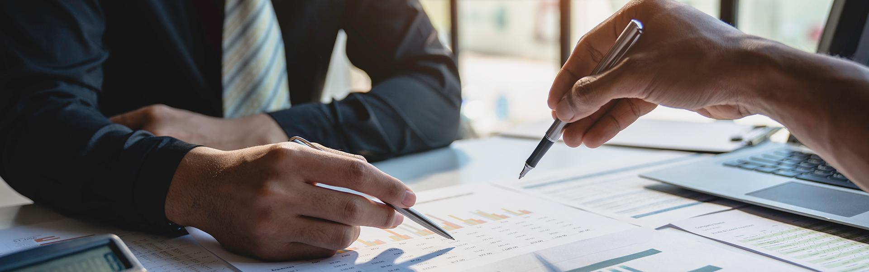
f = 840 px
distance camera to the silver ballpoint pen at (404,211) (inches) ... 21.4
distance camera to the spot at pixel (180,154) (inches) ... 22.8
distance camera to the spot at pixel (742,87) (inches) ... 21.1
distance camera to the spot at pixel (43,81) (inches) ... 28.4
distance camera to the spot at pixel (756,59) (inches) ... 20.7
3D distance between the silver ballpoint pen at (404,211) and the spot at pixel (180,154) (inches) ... 6.4
